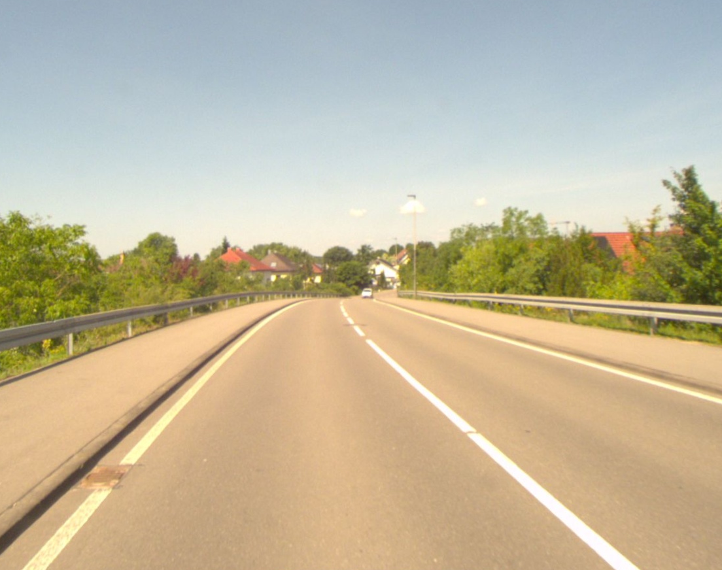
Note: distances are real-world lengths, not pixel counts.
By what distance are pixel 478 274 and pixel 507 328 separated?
13.7 metres

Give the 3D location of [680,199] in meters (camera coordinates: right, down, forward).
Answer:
(7.33, -2.00, 15.02)

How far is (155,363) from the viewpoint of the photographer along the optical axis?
1080cm

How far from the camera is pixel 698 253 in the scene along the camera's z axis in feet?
46.8

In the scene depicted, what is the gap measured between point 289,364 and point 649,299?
859 centimetres

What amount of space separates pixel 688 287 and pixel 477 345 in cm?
451

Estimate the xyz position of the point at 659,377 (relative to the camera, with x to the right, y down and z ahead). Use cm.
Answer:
(418, 133, 918)

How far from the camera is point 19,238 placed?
14849mm

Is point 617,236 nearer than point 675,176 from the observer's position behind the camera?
No

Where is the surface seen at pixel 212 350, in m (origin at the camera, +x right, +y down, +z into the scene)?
(-3.39, 1.45, 12.93)

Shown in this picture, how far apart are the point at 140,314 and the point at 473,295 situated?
54.4 ft

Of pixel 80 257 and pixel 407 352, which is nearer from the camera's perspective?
pixel 407 352

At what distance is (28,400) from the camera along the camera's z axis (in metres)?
7.43

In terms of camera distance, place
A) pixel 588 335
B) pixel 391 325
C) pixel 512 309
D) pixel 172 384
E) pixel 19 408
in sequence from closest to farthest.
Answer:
pixel 19 408 → pixel 172 384 → pixel 588 335 → pixel 391 325 → pixel 512 309

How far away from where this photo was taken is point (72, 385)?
847 cm

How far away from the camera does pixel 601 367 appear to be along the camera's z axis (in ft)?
33.8

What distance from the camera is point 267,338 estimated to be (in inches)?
637

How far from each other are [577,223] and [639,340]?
713 inches

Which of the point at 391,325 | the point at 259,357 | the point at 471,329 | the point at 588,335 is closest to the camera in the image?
the point at 259,357

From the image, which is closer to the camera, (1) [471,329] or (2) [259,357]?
(2) [259,357]

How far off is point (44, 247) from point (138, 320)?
4.01m

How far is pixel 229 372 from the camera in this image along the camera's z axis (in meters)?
10.5

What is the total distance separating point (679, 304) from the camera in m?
13.8
